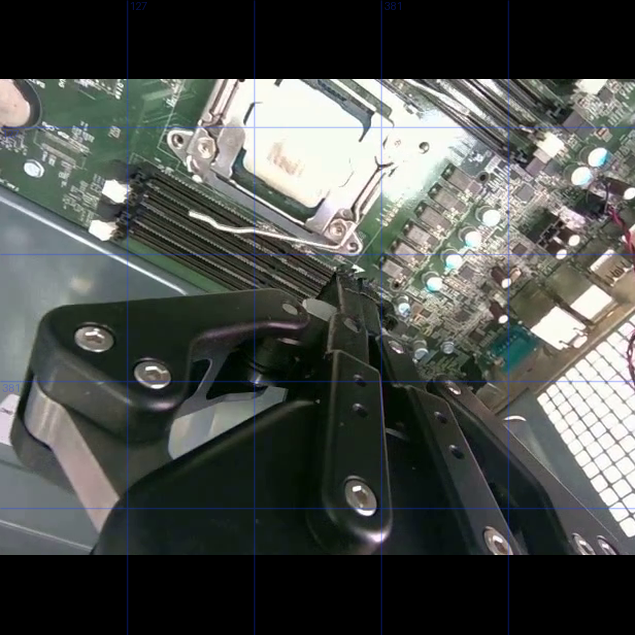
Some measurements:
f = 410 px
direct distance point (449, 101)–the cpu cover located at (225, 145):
9.7 centimetres
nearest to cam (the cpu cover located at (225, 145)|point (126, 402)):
Point (126, 402)
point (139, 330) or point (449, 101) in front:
Point (139, 330)
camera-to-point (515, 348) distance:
22.6 centimetres
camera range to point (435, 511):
7.2 centimetres
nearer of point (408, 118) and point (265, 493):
Point (265, 493)
